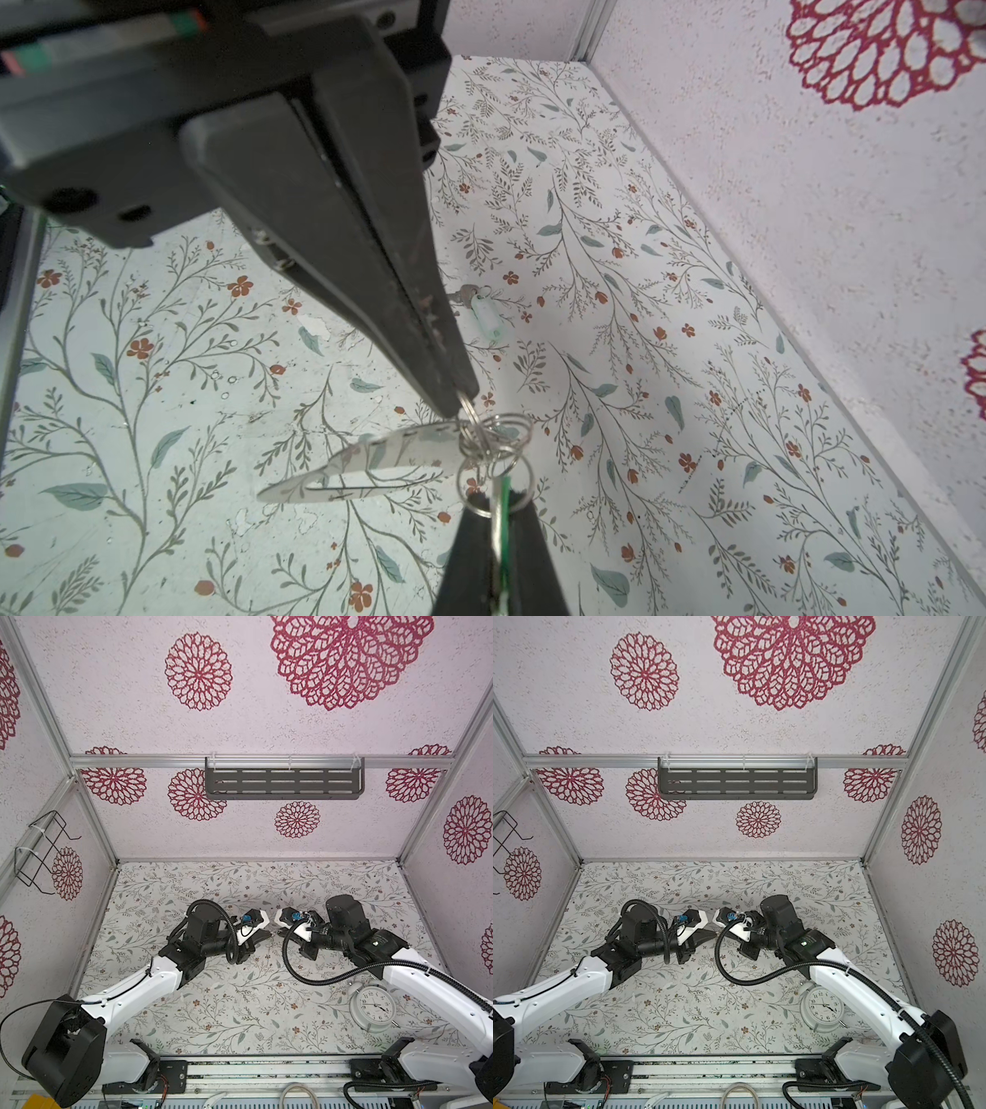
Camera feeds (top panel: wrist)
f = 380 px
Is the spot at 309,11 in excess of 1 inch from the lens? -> yep
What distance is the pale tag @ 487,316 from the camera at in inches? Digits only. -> 14.7
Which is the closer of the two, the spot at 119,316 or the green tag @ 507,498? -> green tag @ 507,498
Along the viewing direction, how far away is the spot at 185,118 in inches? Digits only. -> 2.7
